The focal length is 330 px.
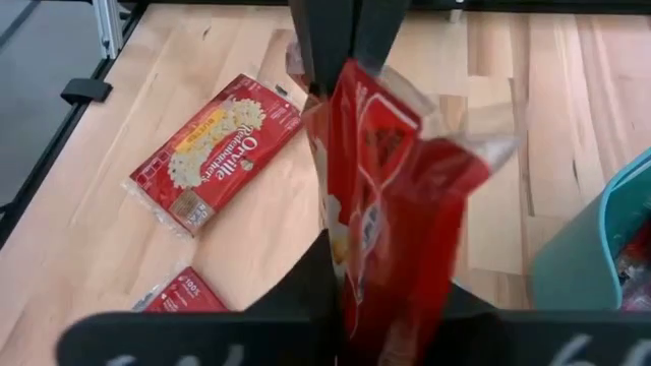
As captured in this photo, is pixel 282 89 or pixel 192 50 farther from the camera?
pixel 192 50

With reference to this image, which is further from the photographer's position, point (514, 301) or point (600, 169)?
point (600, 169)

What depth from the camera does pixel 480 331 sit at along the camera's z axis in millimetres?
43

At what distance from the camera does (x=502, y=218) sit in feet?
0.909

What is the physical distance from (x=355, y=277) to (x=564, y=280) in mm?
189

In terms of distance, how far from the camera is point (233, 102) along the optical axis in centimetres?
34.9

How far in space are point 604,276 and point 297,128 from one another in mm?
255

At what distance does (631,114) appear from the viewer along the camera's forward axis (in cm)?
30.7

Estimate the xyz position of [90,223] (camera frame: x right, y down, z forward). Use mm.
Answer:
(-224, 37, 316)

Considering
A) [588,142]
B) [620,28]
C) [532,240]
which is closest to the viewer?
[532,240]

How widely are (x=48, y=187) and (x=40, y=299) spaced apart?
11.7 cm

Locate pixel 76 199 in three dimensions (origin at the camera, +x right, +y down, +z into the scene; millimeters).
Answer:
(-247, 15, 329)

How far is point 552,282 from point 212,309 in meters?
0.242

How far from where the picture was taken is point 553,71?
33.7 cm

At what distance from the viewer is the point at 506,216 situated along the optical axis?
10.94 inches

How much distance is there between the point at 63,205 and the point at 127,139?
9.0 cm

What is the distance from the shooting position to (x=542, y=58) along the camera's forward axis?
1.133 ft

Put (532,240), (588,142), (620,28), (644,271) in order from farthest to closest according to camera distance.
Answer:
(620,28), (588,142), (532,240), (644,271)

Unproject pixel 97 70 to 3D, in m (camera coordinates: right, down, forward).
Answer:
(-0.281, -0.143, 0.409)

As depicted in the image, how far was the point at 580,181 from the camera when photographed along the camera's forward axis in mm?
284

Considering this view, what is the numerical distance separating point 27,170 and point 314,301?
430mm

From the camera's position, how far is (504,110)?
1.059 ft

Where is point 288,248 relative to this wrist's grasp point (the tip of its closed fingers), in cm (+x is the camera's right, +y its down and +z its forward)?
(-4.0, 3.6, 17.5)

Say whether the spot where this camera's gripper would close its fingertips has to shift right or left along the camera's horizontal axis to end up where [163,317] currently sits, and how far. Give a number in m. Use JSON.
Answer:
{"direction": "left", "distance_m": 0.027}

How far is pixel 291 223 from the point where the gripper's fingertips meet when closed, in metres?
0.190

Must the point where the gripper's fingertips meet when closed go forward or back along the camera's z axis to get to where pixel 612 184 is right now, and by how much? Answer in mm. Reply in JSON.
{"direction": "forward", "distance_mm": 51}

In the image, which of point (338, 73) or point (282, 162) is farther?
point (282, 162)
